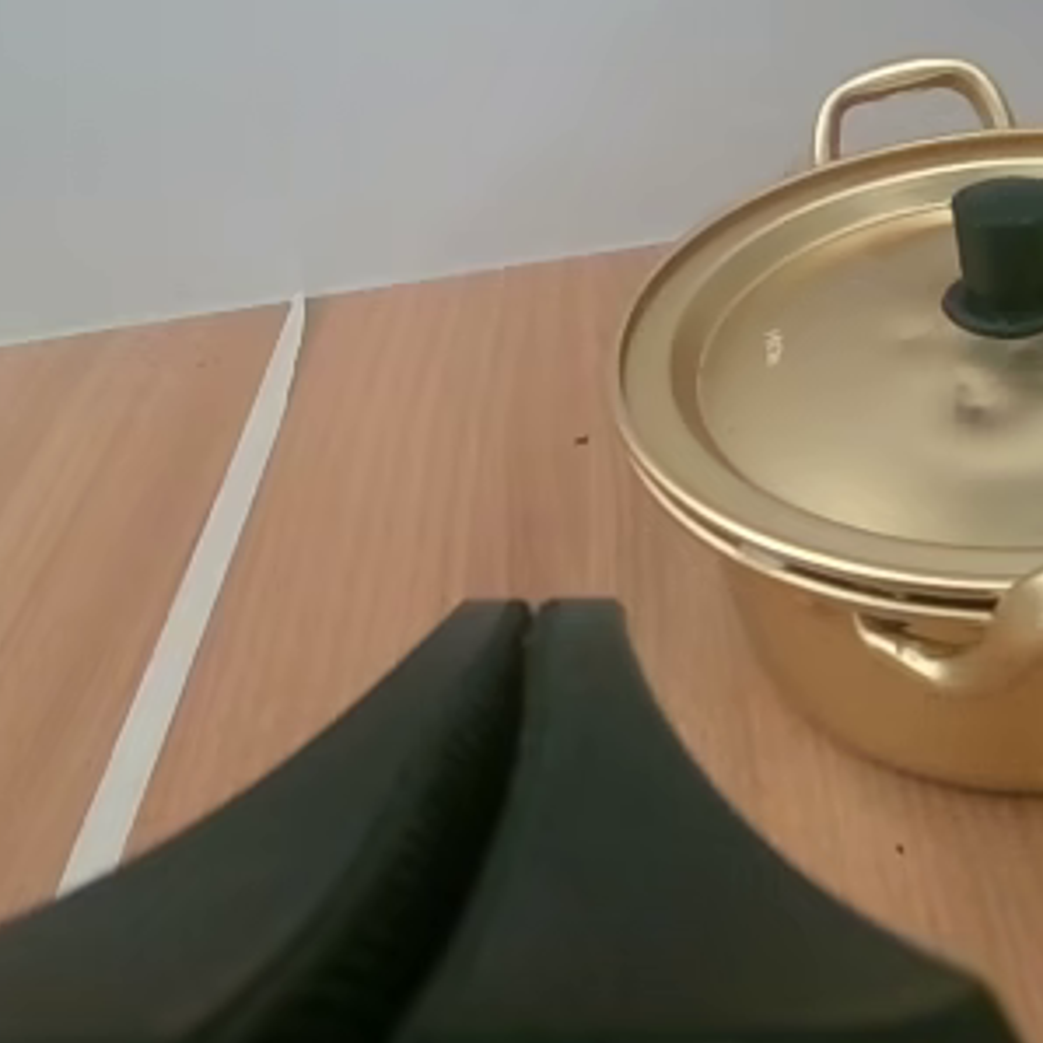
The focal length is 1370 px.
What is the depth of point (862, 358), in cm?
28.0
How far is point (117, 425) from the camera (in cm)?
45.5
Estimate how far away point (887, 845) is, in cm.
27.0
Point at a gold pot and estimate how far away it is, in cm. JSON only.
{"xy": [1041, 421], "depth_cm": 25.4}
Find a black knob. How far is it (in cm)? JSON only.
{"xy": [1009, 225], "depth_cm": 26.5}
